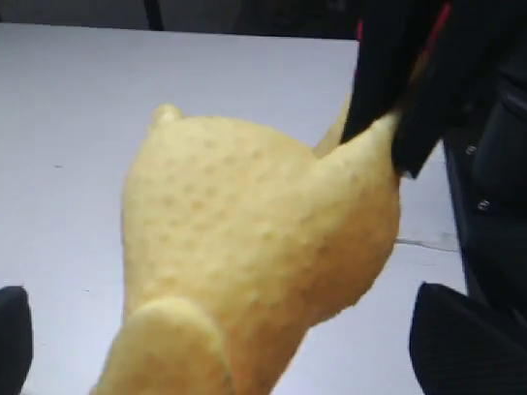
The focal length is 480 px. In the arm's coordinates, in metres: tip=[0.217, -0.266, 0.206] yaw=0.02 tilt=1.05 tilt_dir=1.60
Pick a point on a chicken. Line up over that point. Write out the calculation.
Chicken: at (250, 243)
Where the gripper would land: (225, 337)
Gap right in the picture ≈ 0.006 m
Gap up in the picture ≈ 0.009 m
Picture right, in the arm's axes = (cos(yaw), sin(yaw)) = (cos(0.02), sin(0.02)) = (1.000, 0.020)
Picture up, in the arm's axes = (-sin(yaw), cos(yaw)) = (-0.020, 1.000)
Move = gap right × picture right + gap up × picture up = 0.006 × (1.000, 0.020) + 0.009 × (-0.020, 1.000) = (0.006, 0.009) m
New position = tip + move = (0.217, -0.266) + (0.006, 0.009) = (0.223, -0.257) m
Length of the move = √(0.006² + 0.009²) = 0.011 m
Lined up before the move (within 0.02 m)? 0.011 < 0.02, so yes
